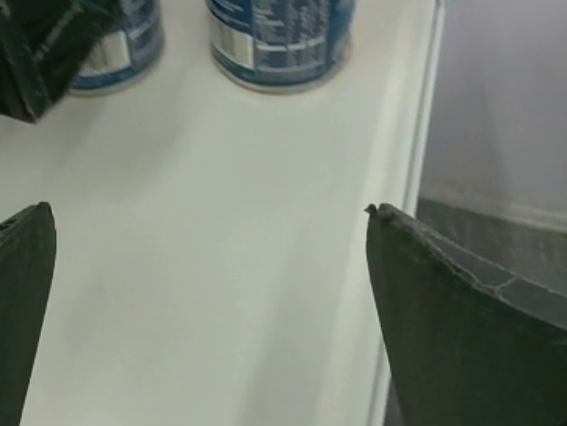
1. How much farther than pixel [240, 331] is pixel [494, 196] from the camera? In cm, please. Format: JSON
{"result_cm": 39.3}
2. whats closer to the camera pixel [190, 220] or pixel [439, 339]
Format: JSON
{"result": "pixel [439, 339]"}
3. Give me the range from the camera to pixel [249, 409]. In cm, please. Format: JSON
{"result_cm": 24.6}
4. What's the depth of pixel [508, 110] in this frame? In cm, please. Format: JSON
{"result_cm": 55.9}
5. Depth to pixel [270, 8], please. In cm, please. Format: JSON
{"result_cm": 28.8}
6. Estimate the distance that separates pixel [270, 8] and pixel [508, 110]. In cm, please. Format: JSON
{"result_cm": 33.9}
7. Estimate, in the real 3D scene, the distance from pixel [240, 331] to pixel [494, 196]. In cm, please. Format: JSON
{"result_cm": 46.2}
